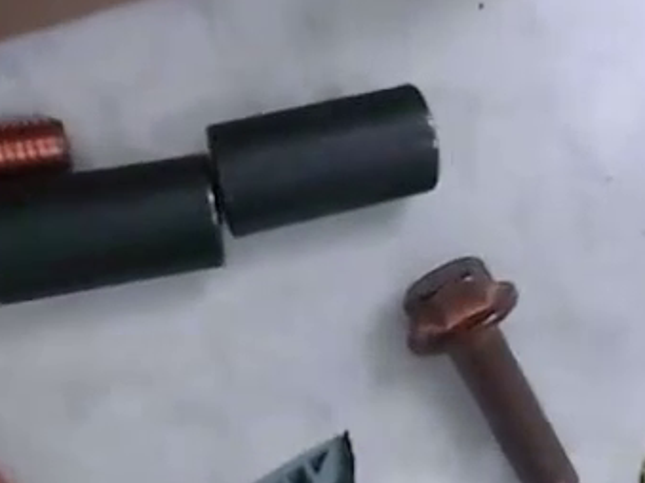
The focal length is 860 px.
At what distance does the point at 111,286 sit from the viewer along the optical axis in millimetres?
150

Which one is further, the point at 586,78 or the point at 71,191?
the point at 586,78

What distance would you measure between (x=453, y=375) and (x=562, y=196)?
0.134 ft

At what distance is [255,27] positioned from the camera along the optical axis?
0.509 feet

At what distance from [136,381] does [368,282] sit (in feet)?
0.145

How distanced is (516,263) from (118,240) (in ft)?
0.242

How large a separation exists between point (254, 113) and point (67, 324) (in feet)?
0.158

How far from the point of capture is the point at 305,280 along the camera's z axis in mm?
155

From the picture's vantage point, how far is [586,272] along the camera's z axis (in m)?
0.166

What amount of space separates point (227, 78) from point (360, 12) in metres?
0.027

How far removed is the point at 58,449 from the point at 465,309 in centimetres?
7.3

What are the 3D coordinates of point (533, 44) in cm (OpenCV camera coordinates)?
(4.0, -3.7, 16.3)

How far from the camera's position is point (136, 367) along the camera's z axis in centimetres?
15.0

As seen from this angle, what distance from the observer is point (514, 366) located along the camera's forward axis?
0.506 ft

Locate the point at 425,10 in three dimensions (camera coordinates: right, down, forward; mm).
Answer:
(19, -42, 159)

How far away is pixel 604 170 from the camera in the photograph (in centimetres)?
16.7

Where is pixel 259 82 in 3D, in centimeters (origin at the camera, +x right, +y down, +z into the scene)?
(-1.1, -2.8, 15.5)

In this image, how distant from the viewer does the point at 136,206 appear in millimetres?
136

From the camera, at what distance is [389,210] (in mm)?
158
